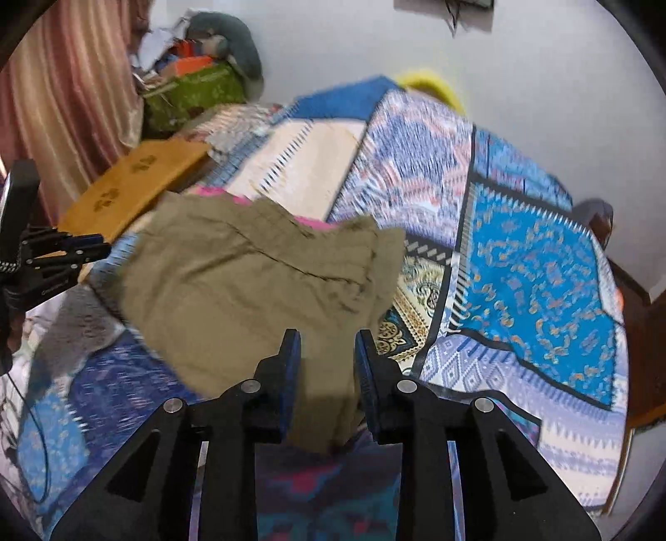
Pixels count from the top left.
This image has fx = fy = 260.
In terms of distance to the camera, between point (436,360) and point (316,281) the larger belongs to point (316,281).
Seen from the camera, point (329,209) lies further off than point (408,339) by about fourteen centimetres.
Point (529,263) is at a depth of twenty-two centimetres.
